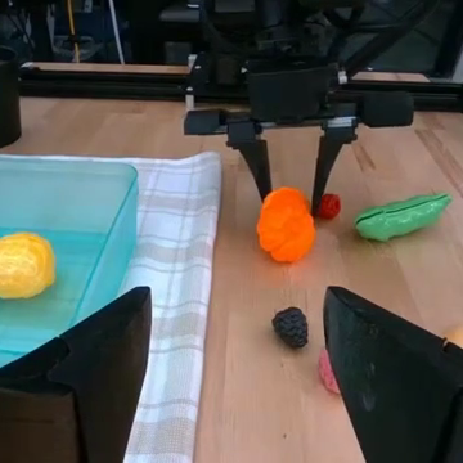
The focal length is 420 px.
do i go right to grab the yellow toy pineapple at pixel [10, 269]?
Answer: No.
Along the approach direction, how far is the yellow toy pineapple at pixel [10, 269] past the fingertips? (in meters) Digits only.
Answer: 0.160
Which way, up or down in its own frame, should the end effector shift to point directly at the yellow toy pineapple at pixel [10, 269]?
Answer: down
